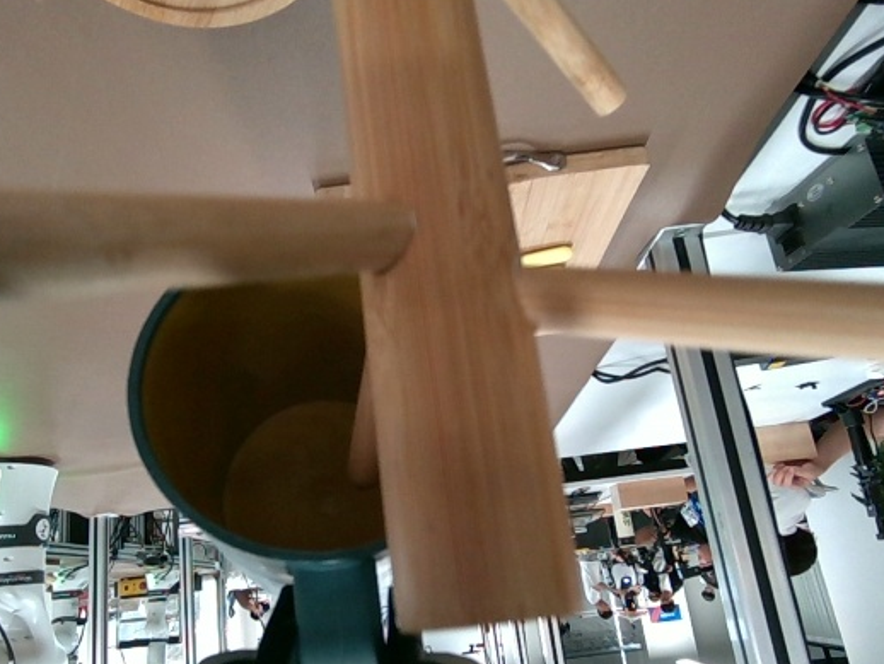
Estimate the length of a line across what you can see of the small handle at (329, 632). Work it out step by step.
Actual size ≈ 1.6 cm
Edges: (299, 636), (379, 627)
Size in pixels = sqrt((379 - 299)^2 + (636 - 627)^2) = 81 px
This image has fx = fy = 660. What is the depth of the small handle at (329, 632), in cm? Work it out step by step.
Distance = focal length * actual size / size in pixels = 660 * 1.6 / 81 = 13.0 cm
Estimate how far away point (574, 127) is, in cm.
44.4
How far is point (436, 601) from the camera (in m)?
0.081
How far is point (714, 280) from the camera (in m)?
0.081
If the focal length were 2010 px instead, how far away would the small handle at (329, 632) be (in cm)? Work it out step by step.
Distance = focal length * actual size / size in pixels = 2010 * 1.6 / 81 = 39.7 cm
